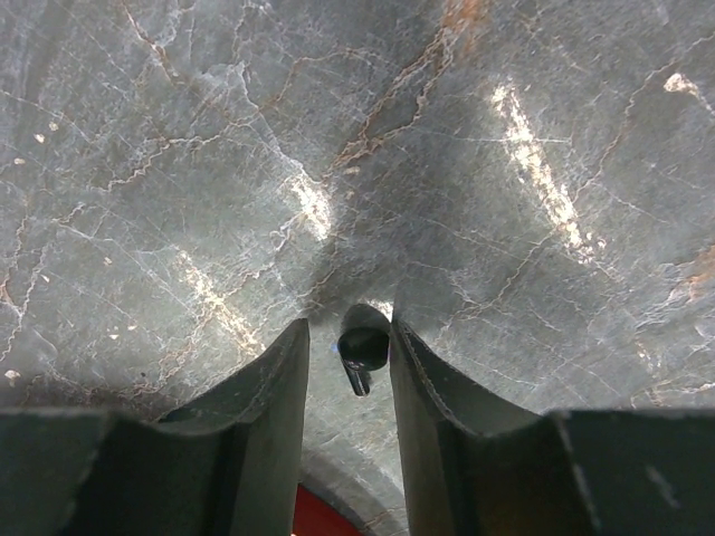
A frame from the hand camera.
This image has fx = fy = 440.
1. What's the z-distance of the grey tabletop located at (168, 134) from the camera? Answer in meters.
0.13 meters
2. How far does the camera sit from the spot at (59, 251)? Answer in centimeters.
16 centimeters
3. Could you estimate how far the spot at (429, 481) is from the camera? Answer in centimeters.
7 centimeters
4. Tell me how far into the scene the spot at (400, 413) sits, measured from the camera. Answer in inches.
5 inches
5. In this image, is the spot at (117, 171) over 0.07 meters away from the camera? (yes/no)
yes
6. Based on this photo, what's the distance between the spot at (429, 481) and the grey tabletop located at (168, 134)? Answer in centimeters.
12 centimeters
